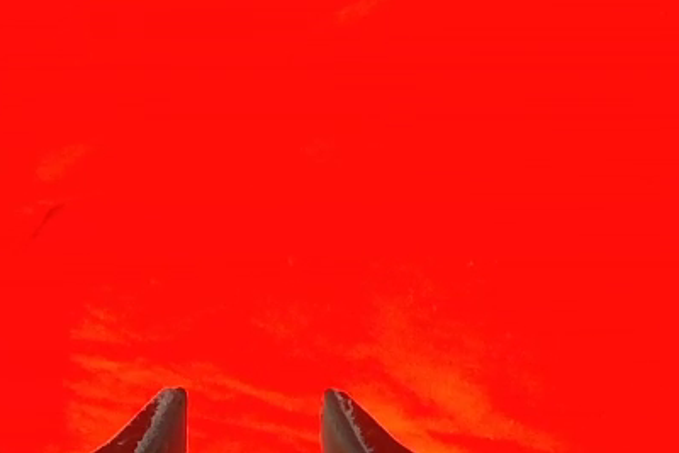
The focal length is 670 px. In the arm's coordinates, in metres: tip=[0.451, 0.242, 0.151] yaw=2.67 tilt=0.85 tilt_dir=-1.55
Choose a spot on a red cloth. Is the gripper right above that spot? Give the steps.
Red cloth: pixel (447, 165)
Going straight down, the gripper lands at: (412, 321)
Gap right in the image ~ 0.013 m
Gap up in the image ~ 0.060 m
Image right, in the arm's axes = (cos(yaw), sin(yaw)) = (cos(2.67), sin(2.67)) = (-0.891, 0.454)
Image up, in the arm's axes = (-sin(yaw), cos(yaw)) = (-0.454, -0.891)
Move = gap right * image right + gap up * image up = 0.013 * (-0.891, 0.454) + 0.060 * (-0.454, -0.891) = (-0.039, -0.048) m
Target = tip + move = (0.451, 0.242) + (-0.039, -0.048) = (0.412, 0.194) m
Distance to move = sqrt((-0.039)**2 + (-0.048)**2) = 0.062 m
Lined up (within 0.02 m)? 0.062 >= 0.02, so no
